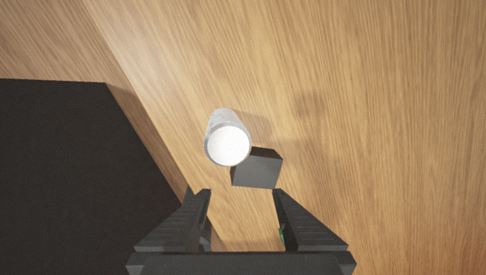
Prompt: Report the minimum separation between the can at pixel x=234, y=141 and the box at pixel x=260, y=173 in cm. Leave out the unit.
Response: 2.1

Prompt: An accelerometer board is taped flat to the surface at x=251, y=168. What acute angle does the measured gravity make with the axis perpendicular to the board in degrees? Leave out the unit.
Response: 0

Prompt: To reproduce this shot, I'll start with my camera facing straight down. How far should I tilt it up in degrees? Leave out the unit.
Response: 19

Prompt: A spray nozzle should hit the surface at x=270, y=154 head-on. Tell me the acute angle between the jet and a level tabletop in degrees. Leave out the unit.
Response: 0

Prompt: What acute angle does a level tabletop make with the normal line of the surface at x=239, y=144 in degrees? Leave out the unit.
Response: 90

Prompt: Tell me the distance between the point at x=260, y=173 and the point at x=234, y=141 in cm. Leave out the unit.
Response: 13.3

